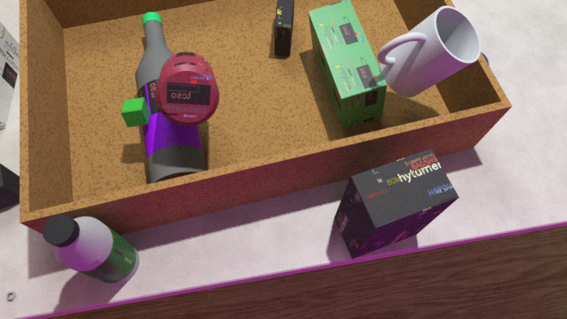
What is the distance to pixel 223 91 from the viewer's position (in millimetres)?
676

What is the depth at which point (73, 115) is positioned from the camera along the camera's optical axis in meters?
0.66

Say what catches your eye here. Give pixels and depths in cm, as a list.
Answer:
- mug (429, 52): 50.0 cm
- box (393, 202): 44.1 cm
- block (135, 112): 54.2 cm

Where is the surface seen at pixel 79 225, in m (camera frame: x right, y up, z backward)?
(-0.210, -0.068, -0.433)

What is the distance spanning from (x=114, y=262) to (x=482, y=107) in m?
0.49

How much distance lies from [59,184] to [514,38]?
763 millimetres

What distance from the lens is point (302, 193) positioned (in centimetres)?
60.7

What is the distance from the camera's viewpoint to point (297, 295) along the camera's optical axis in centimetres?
138.7

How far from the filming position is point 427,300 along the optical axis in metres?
1.38

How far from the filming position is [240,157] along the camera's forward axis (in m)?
0.63

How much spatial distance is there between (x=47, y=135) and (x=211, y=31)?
0.32 metres

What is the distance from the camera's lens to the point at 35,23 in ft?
2.01

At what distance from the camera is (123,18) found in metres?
0.74

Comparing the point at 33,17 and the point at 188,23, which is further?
the point at 188,23

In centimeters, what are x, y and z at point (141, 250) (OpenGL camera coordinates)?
(-19.3, -12.4, -57.0)

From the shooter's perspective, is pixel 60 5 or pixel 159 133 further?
pixel 60 5

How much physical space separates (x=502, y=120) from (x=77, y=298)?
0.67 meters

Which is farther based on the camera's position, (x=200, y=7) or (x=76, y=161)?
(x=200, y=7)
